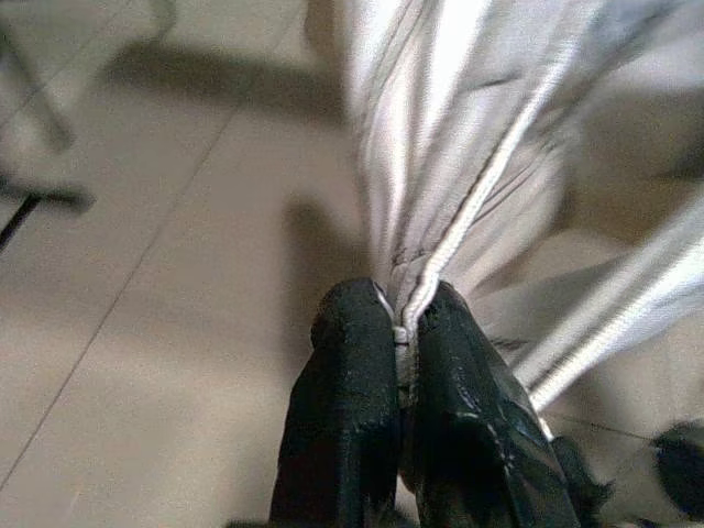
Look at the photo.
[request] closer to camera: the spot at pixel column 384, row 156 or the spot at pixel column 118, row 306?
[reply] The spot at pixel column 384, row 156 is nearer.
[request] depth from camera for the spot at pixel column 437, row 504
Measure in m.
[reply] That's 0.067 meters.
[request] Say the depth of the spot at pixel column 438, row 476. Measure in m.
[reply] 0.064 meters, roughly.
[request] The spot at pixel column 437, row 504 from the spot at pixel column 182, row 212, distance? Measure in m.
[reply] 0.999 meters
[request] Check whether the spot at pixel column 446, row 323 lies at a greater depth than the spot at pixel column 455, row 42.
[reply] no
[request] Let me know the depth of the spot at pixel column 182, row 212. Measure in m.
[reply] That's 0.972 meters.
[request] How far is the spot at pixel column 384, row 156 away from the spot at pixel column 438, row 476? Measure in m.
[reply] Around 0.074 meters, point to point.
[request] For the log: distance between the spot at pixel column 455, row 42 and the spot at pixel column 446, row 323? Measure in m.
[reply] My estimate is 0.071 meters.
